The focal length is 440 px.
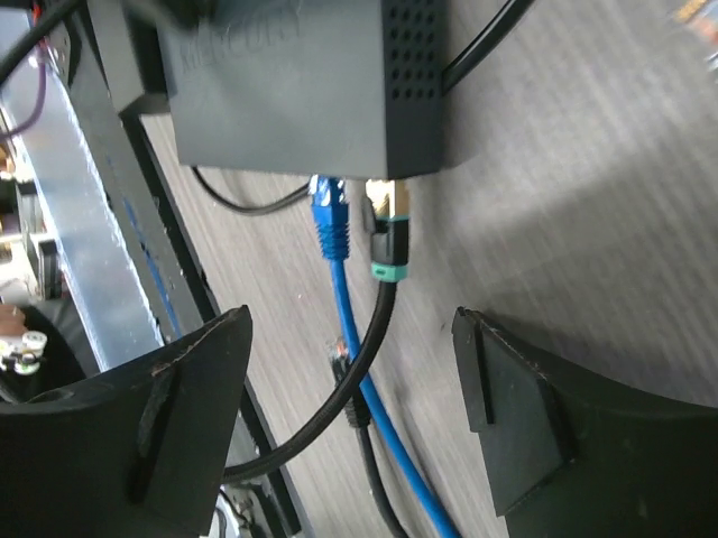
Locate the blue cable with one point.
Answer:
(387, 426)

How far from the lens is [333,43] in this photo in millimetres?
128

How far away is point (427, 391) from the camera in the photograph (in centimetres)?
18.0

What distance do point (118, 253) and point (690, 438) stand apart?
510 mm

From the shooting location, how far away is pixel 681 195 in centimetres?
10.0

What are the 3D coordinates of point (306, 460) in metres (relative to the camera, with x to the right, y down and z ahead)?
(-0.034, 0.122, 0.278)

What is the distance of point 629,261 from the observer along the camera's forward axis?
0.367 ft

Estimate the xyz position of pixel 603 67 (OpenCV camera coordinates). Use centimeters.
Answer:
(5.8, -4.9, 10.5)

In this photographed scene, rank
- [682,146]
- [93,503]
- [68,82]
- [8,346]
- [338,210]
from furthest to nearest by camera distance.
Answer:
[8,346], [68,82], [338,210], [682,146], [93,503]

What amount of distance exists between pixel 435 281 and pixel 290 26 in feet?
0.33

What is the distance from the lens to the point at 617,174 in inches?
4.28

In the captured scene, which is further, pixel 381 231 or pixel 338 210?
pixel 338 210

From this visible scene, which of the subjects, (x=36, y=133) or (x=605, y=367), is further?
(x=36, y=133)

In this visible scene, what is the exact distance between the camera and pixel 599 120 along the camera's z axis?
0.356 feet

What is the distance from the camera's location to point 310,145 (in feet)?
0.49

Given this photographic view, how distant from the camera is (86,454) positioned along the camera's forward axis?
0.06 meters

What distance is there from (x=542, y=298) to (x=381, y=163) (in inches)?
2.48

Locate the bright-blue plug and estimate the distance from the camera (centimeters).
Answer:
(328,216), 16.5 centimeters

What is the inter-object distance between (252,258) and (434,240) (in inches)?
5.36
